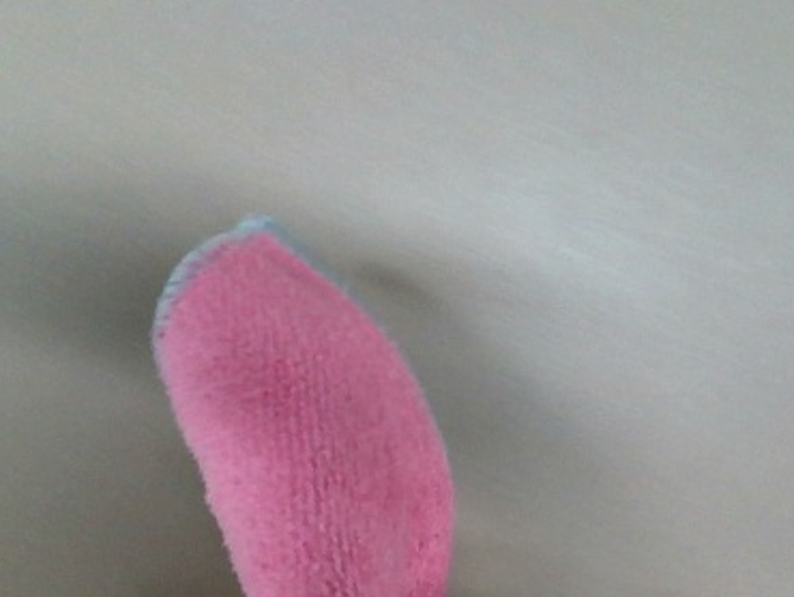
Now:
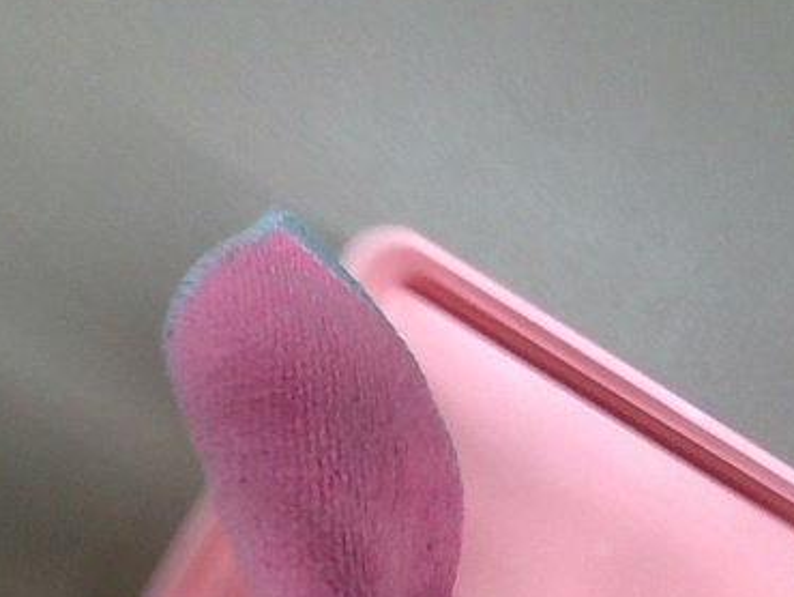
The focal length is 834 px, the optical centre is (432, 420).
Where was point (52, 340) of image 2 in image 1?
out of view
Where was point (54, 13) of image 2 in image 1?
[584, 521]
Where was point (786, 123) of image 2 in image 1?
out of view
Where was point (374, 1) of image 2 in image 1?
out of view
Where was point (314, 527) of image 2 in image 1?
moved
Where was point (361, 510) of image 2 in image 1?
moved
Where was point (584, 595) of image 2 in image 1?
out of view
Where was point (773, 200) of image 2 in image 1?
out of view
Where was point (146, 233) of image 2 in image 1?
out of view
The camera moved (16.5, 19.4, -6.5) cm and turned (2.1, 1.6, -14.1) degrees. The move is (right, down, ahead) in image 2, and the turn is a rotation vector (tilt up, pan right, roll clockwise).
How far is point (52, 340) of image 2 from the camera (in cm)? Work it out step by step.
Match in image 1: out of view, so can't triangulate
Depth by eye ~ 31.7 cm
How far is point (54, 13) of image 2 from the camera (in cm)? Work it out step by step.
Match in image 1: (584, 521)
Lens distortion: small
With the camera's turn undone = (584, 521) rotated by (-2.1, -1.6, 14.1) degrees = (528, 583)
Disparity in y = 583 - 13 = 570 px
Pixels from centre = 583 - 420 = 163 px
Depth = (focal length * move down - pixels from centre * move ahead) / disparity = (834 * 19.4 - 163 * (-6.5)) / 570 = (16179.6 - (-1059.5)) / 570 = 17239.1 / 570 = 30.2 cm
